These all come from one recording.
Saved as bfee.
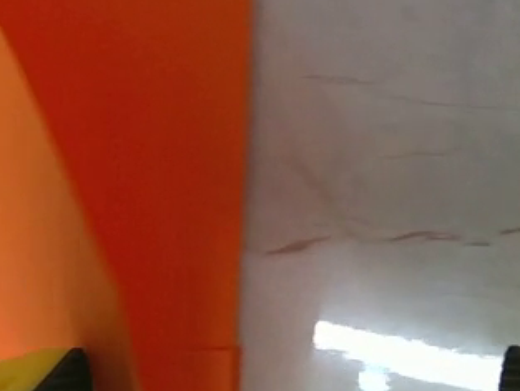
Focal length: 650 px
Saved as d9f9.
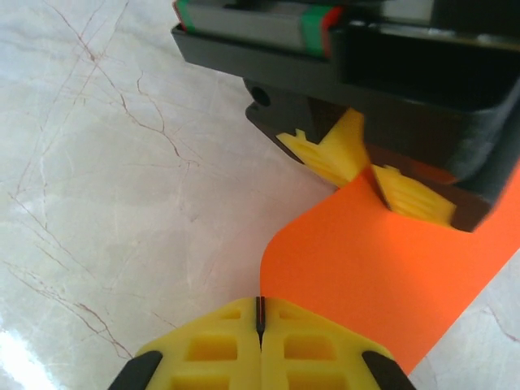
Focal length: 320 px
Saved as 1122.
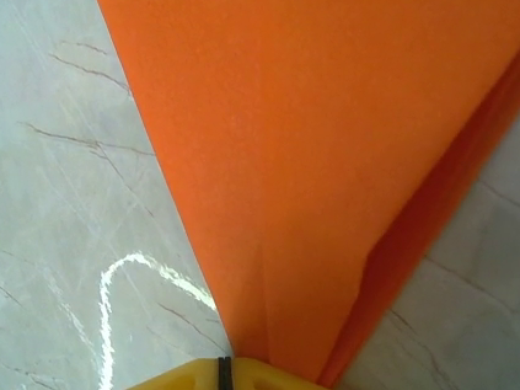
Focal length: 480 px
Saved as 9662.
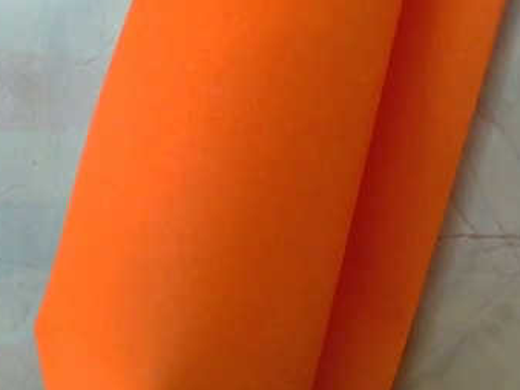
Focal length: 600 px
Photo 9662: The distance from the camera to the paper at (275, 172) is 3 inches.
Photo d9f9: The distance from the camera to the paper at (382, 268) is 5 inches.
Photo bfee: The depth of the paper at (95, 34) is 5 inches.
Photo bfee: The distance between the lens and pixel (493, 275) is 4 inches.
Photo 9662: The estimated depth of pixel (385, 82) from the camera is 3 inches.
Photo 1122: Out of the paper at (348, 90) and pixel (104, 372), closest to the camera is the paper at (348, 90).
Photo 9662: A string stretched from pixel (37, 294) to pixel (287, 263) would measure 5 inches.
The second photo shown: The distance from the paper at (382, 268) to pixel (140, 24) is 6 inches.
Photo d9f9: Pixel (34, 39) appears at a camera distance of 5 inches.
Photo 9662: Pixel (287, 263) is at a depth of 3 inches.
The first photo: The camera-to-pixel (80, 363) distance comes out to 4 inches.
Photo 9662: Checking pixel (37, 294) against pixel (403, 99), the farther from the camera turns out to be pixel (37, 294).
